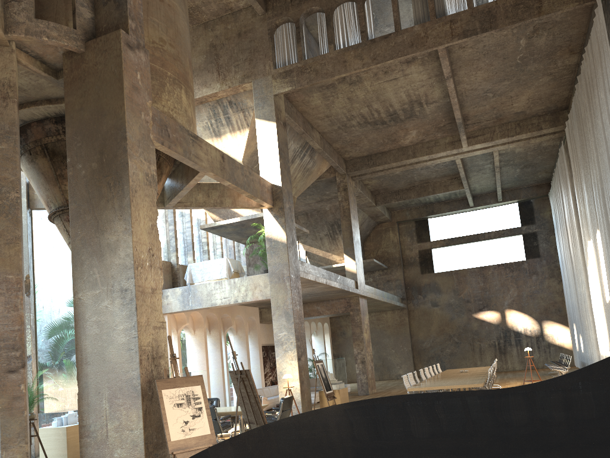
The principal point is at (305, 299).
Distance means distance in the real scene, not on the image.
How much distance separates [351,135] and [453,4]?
6.26 meters

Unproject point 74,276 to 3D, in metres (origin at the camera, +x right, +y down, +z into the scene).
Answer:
(-3.26, -0.33, 7.40)

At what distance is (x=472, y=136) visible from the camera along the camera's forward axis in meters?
19.3

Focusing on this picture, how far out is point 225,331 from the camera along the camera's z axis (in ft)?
63.3

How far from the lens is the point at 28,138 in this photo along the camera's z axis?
969cm

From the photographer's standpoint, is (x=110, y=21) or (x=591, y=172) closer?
(x=110, y=21)

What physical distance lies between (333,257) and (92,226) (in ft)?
69.4

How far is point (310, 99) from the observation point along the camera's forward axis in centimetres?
1583

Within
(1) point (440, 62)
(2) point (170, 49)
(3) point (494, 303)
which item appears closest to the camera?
(2) point (170, 49)

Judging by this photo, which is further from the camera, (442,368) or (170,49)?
(442,368)

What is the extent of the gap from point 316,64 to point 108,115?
801 cm

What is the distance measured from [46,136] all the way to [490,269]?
23.4 metres

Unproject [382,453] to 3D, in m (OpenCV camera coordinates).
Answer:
(0.14, 0.27, 0.92)

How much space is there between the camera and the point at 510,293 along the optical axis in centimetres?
2734

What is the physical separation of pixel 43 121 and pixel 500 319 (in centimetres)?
2376

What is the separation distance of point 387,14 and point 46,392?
3931 centimetres

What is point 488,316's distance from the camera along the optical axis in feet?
90.8

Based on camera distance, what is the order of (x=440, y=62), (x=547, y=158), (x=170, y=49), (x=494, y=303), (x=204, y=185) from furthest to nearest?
(x=494, y=303), (x=547, y=158), (x=440, y=62), (x=204, y=185), (x=170, y=49)

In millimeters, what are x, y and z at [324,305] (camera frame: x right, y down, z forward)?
(777, 207, 21016)

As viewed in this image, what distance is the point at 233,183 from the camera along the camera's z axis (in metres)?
11.9

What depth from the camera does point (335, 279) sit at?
59.7ft

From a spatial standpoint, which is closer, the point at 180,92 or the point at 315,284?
the point at 180,92

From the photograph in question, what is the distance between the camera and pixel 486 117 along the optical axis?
60.0ft
